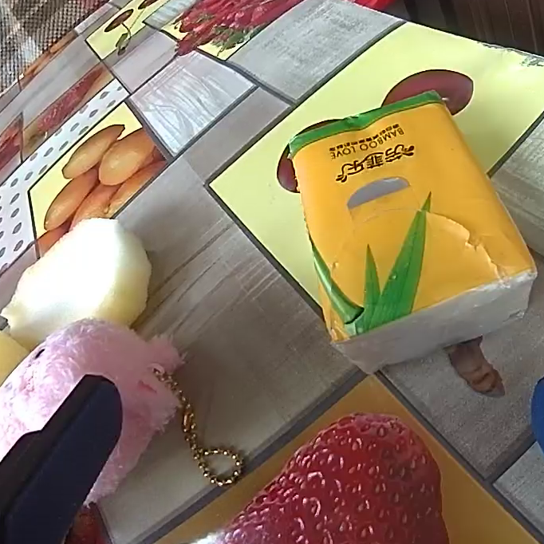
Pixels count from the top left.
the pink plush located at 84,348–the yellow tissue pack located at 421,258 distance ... 0.094m
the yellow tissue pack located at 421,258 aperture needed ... 0.048m
